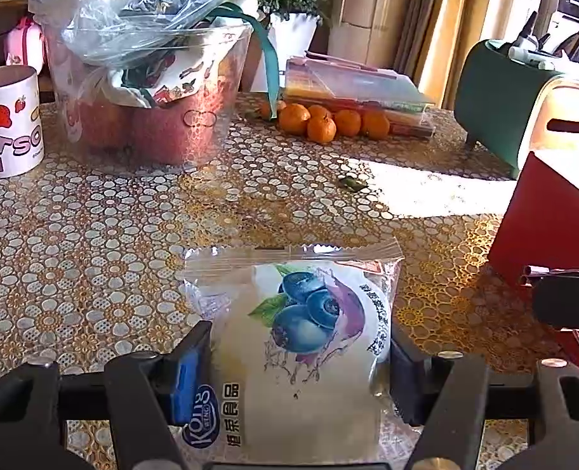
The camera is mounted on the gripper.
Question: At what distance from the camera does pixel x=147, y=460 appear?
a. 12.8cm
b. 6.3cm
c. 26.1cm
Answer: b

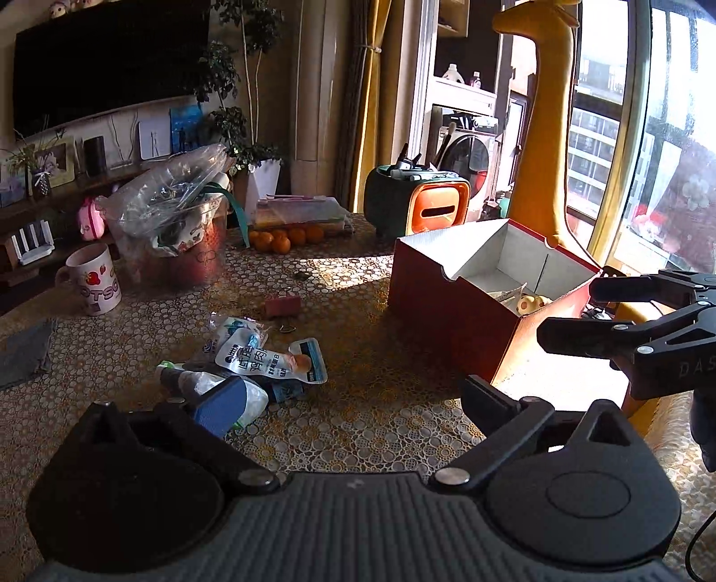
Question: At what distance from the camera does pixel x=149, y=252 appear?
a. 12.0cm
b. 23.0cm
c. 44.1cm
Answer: c

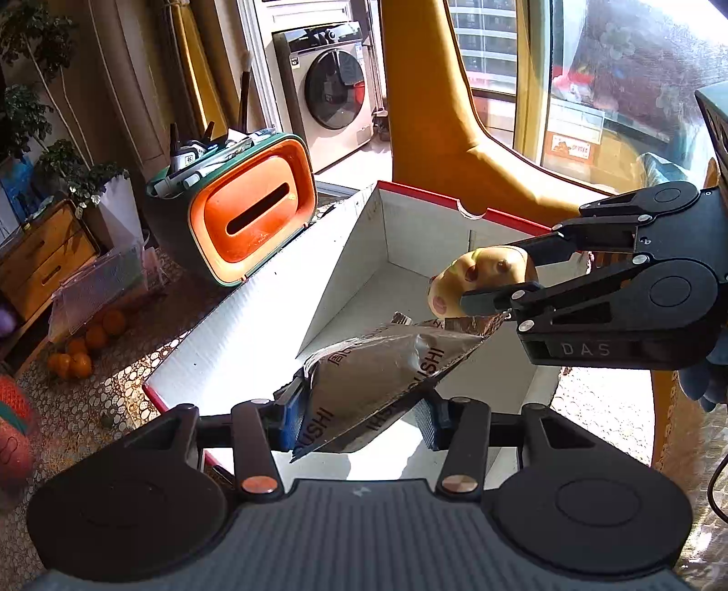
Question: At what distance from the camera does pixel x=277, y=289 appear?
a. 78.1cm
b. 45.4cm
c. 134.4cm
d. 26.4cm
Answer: d

